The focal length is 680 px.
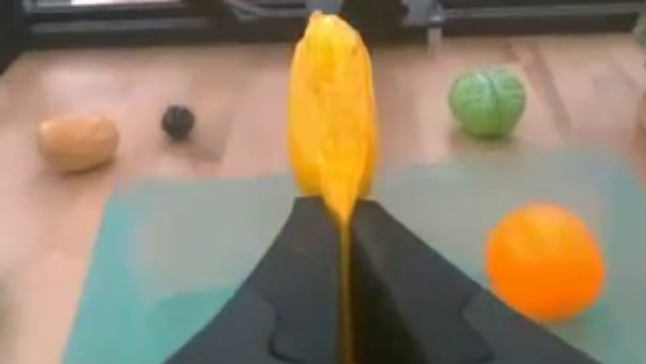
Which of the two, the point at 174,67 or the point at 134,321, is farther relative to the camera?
the point at 174,67

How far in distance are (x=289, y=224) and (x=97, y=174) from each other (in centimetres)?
40.2

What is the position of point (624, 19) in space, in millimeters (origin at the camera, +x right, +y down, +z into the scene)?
(274, -149, 628)

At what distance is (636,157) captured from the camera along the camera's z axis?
465mm

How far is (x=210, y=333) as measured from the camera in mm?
66

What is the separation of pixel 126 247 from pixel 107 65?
33.0 cm

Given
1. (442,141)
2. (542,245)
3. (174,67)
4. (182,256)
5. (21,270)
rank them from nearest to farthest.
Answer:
(542,245) → (182,256) → (21,270) → (442,141) → (174,67)

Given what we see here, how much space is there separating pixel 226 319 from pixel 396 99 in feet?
1.587

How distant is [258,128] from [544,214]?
0.795 ft

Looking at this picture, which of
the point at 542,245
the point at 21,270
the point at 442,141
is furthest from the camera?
the point at 442,141

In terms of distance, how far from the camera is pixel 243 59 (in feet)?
2.010

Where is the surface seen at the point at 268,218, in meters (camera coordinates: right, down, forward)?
(-0.029, 0.018, 0.352)

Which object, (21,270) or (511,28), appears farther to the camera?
(511,28)

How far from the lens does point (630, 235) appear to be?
1.077 feet

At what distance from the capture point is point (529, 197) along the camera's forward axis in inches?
14.07

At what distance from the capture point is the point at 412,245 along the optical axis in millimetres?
89

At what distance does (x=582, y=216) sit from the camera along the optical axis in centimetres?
34.9

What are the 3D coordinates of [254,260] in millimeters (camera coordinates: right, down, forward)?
(-38, 41, 363)

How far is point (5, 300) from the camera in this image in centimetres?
36.7

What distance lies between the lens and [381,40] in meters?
0.625

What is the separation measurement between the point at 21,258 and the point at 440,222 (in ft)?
0.802

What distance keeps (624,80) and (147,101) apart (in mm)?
387

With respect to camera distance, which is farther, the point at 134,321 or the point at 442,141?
the point at 442,141
